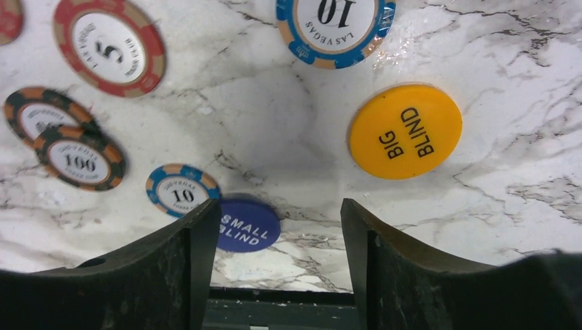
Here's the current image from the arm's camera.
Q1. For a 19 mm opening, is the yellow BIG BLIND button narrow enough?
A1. Nope

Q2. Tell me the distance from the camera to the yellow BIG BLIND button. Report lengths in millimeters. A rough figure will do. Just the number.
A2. 129

